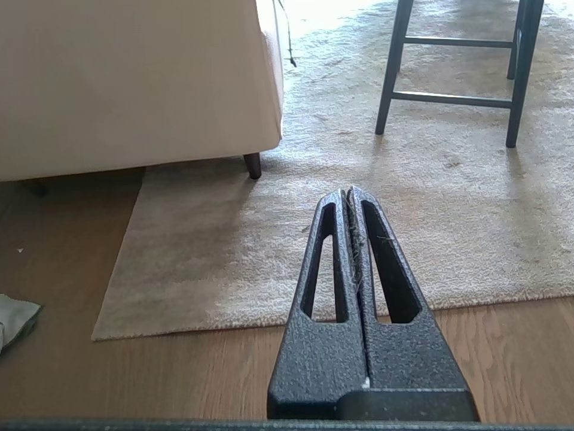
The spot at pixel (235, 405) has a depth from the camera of 71 cm.
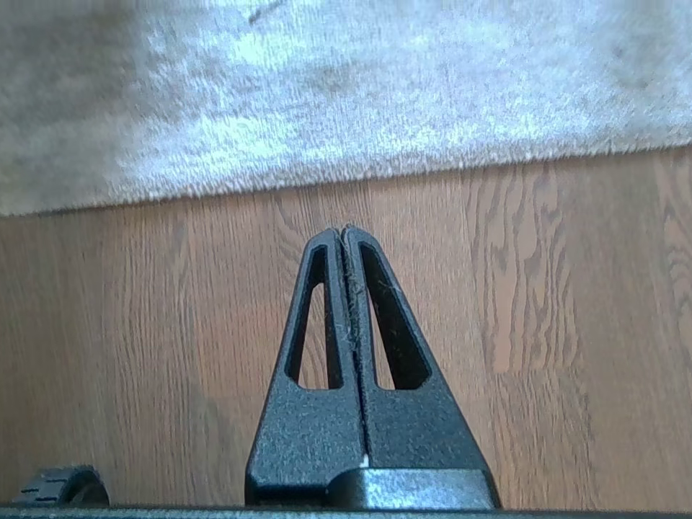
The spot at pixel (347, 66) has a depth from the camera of 62 cm.
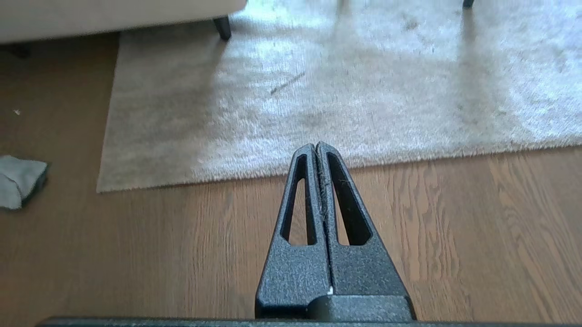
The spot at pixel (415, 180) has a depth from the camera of 69 cm.
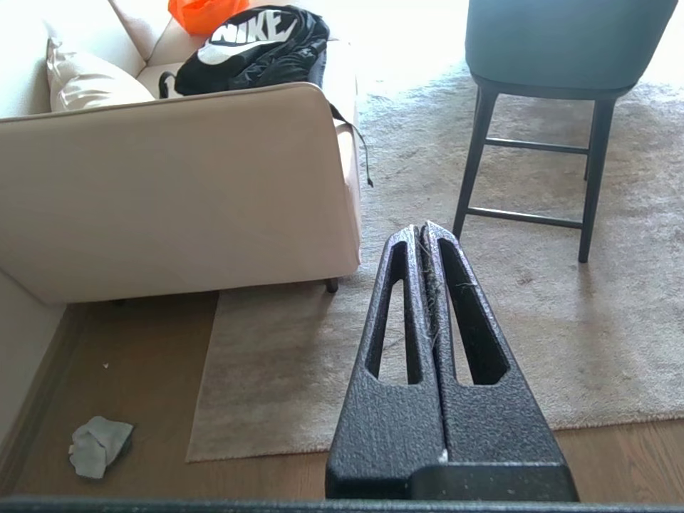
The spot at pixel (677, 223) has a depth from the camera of 127 cm.
